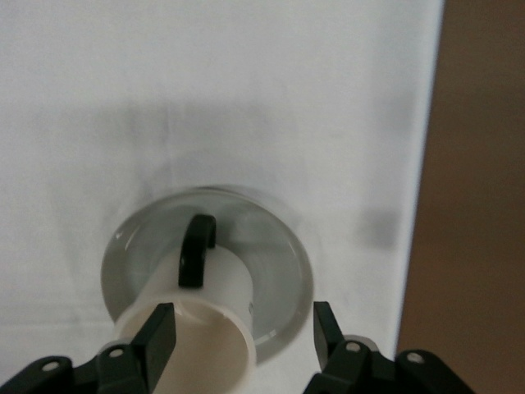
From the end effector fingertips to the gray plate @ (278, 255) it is 110 mm.
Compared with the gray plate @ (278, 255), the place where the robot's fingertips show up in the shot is lower.
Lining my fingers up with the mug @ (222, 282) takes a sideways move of 19 mm to the left.
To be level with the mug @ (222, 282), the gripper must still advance 68 mm.
